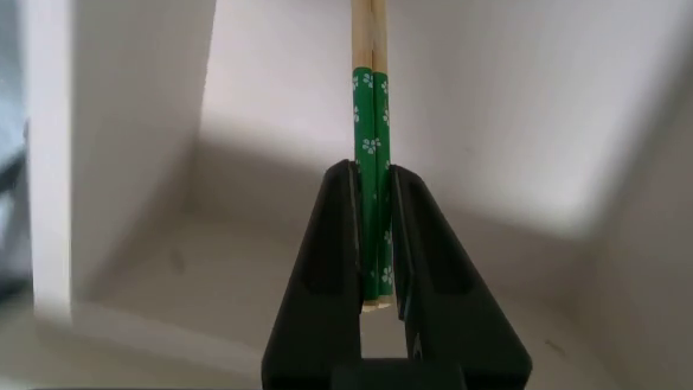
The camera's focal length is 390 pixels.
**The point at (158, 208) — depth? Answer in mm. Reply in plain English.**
Along the camera's viewing axis, the point at (158, 208) is 265 mm out.

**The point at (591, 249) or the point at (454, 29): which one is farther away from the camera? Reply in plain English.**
Between the point at (591, 249) and the point at (454, 29), the greater distance from the camera belongs to the point at (591, 249).

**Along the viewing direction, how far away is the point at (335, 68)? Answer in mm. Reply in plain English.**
Along the camera's viewing axis, the point at (335, 68) is 276 mm out.

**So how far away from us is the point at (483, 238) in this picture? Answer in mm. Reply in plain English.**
The image puts the point at (483, 238) at a depth of 316 mm.

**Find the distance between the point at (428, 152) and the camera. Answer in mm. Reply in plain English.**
The depth of the point at (428, 152) is 293 mm.

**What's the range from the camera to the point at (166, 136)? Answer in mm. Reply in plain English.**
Measured from the camera, the point at (166, 136) is 255 mm away.

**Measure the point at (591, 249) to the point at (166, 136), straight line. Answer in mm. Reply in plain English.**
A straight line from the point at (591, 249) to the point at (166, 136) would be 325 mm long.

